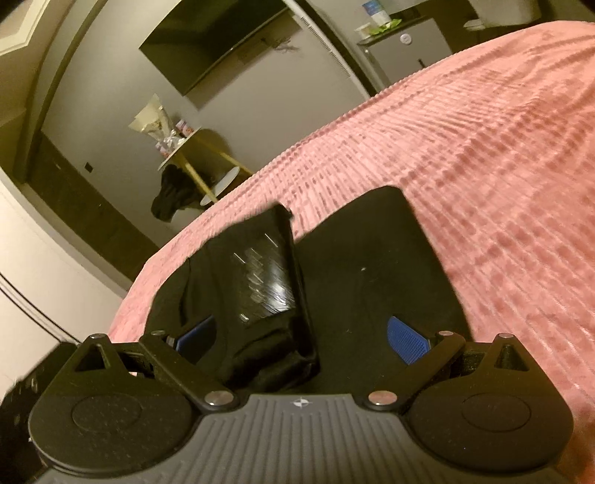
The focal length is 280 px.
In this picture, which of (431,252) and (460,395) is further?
(431,252)

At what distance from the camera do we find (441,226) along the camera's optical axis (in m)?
0.215

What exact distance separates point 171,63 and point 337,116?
1.204 metres

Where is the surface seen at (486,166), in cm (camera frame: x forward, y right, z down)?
(21.0, 17.5, -8.0)

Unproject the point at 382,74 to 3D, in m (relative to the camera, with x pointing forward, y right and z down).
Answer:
(1.160, 0.417, -0.894)

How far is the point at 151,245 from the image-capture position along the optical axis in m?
2.632

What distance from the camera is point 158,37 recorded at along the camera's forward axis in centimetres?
125.6

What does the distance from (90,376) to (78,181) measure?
10.303 ft

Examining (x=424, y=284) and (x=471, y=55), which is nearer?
(x=424, y=284)

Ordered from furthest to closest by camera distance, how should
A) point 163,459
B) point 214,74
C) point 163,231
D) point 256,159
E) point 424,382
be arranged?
point 163,231 > point 256,159 > point 214,74 > point 424,382 > point 163,459

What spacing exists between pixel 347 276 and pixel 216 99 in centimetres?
190.4

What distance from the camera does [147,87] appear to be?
156.3 centimetres

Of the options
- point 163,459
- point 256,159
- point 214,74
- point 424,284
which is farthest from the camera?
point 256,159

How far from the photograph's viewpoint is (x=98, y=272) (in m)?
1.406

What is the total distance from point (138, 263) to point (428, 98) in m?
3.071

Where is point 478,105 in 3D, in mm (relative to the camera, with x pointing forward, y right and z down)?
(266, 228, -187)

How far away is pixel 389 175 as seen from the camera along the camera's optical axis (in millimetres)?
298

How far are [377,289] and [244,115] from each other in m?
1.881

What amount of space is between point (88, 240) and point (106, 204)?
20.05 inches

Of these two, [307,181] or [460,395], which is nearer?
[460,395]

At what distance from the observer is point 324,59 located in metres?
1.443

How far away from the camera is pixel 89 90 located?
1.513 metres

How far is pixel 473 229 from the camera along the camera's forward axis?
0.628 ft
